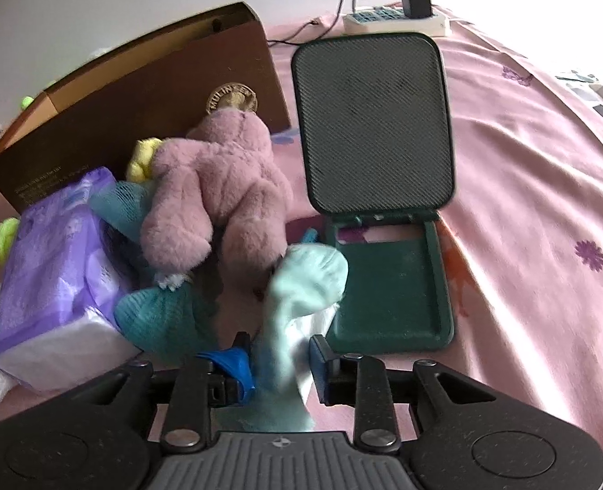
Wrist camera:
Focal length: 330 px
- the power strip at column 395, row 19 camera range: 0.416 m
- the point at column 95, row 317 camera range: 0.146 m
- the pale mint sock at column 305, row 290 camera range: 0.137 m
